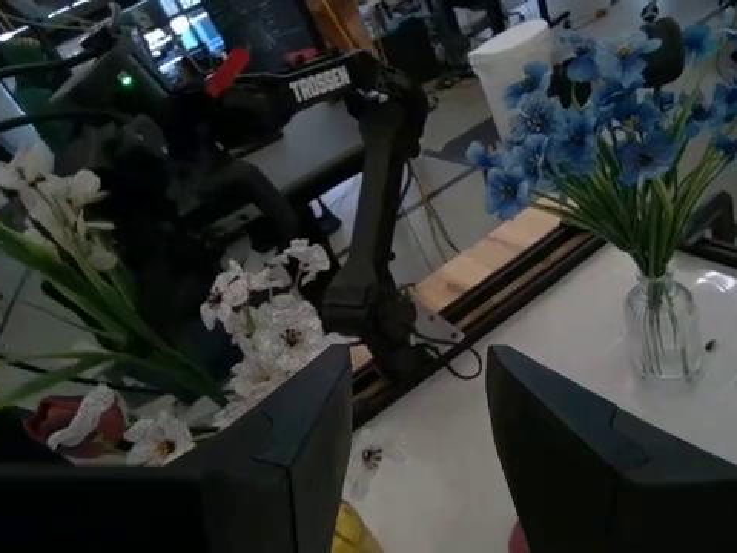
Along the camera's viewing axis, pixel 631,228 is 39.0 centimeters out.
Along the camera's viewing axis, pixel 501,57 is 267.4 centimeters out.
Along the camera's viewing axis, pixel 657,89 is 35.1 centimeters out.
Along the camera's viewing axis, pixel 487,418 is 54.5 centimeters out.
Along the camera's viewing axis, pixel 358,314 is 55.3 centimeters out.
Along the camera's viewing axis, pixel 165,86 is 38.3 centimeters out.
